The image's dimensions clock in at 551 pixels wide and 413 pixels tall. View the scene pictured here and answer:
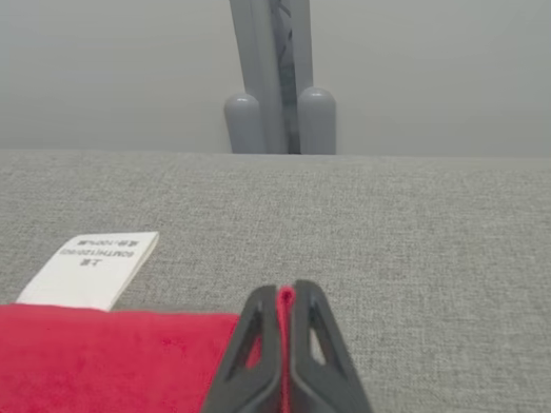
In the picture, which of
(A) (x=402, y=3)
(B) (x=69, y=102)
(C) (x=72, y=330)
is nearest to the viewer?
(C) (x=72, y=330)

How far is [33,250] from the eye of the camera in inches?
9.39

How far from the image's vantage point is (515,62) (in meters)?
0.482

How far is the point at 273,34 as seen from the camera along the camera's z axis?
1.653 ft

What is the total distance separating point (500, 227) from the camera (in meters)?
0.220

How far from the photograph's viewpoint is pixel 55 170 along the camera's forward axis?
0.300 m

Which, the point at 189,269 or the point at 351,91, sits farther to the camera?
the point at 351,91

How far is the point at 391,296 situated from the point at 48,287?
14.0 centimetres

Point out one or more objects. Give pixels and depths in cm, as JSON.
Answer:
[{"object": "white care label", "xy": [90, 269], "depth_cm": 22.2}]

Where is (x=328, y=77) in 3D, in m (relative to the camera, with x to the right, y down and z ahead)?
(0.052, -0.128, 0.529)

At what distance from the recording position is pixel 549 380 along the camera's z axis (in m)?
0.159

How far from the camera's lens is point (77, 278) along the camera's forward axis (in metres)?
0.217

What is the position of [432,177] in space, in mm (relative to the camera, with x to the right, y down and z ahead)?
(76, -14, 255)

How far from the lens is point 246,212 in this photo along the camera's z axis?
24.7 cm

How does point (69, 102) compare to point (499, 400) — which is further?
point (69, 102)

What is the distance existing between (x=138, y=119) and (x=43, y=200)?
13.00 inches
